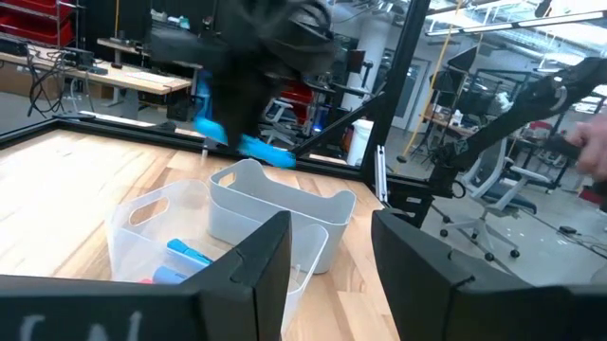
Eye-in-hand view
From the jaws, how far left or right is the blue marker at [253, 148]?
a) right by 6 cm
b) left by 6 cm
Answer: b
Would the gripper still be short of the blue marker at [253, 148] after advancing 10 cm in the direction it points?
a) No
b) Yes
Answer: b
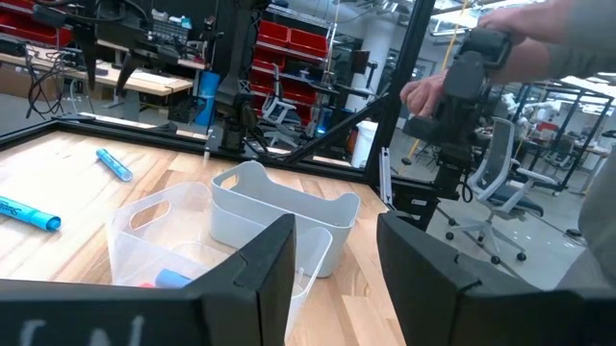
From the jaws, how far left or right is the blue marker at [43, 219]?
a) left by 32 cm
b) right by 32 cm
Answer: a
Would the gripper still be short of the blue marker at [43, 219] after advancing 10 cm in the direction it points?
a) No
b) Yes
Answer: b
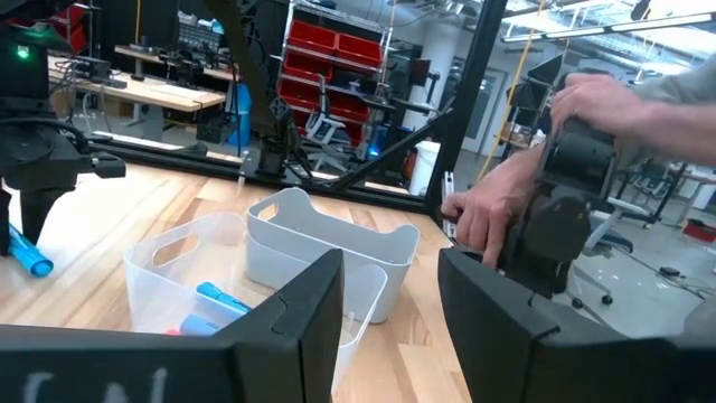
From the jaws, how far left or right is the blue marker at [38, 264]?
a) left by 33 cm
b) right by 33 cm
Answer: a
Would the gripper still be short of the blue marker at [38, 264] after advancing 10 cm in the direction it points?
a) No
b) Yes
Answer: b
